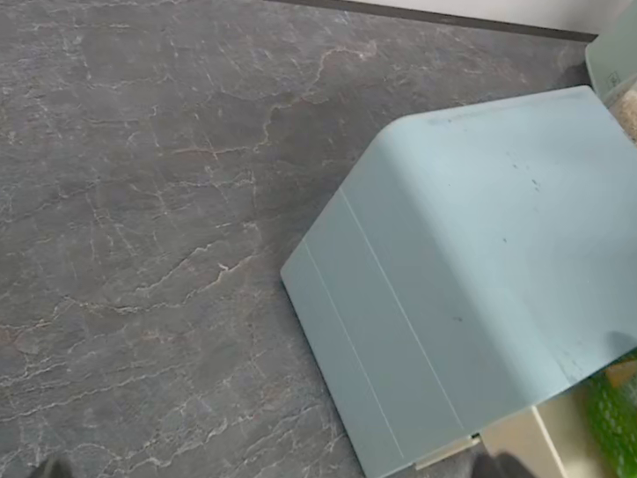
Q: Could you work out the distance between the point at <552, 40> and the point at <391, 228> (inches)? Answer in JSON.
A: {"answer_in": 21.7}
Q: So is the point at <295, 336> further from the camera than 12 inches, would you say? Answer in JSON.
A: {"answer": true}
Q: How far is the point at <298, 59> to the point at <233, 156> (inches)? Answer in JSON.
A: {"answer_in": 5.2}
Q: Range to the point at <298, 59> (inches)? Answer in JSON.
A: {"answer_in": 20.8}
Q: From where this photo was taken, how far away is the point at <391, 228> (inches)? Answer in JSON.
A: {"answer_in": 11.7}
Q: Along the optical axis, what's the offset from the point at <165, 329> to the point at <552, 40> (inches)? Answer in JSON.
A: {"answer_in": 14.2}
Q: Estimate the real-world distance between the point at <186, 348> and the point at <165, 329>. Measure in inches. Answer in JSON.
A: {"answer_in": 0.7}
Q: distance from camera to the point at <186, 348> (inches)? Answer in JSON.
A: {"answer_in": 14.5}
